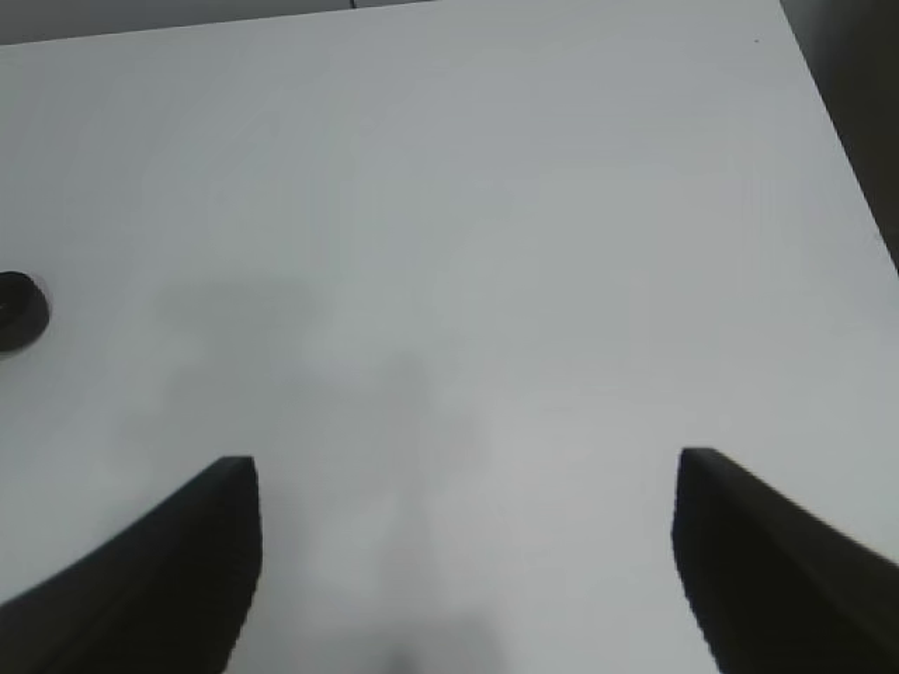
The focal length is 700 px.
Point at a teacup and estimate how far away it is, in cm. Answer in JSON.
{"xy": [16, 309], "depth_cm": 42.9}
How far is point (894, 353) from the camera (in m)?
0.40
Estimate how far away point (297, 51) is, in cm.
58.4
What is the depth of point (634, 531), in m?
0.10
